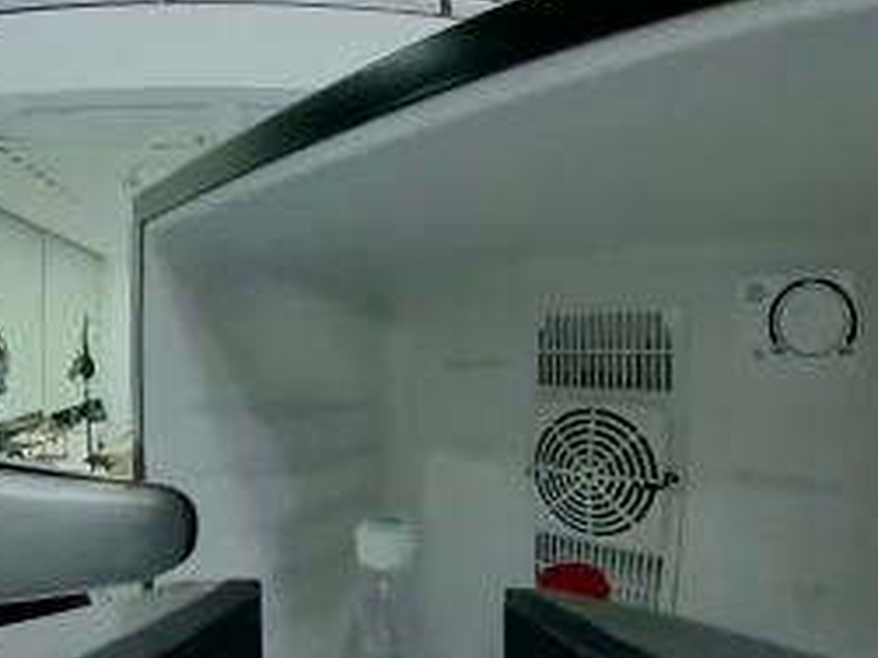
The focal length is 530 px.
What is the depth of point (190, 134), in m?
3.47
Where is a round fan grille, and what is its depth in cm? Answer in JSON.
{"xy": [596, 470], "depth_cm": 29.5}
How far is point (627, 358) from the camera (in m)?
0.30
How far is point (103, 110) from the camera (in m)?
3.02
